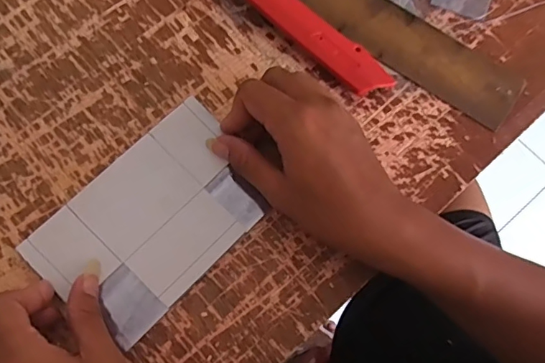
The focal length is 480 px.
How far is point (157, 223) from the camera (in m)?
0.349
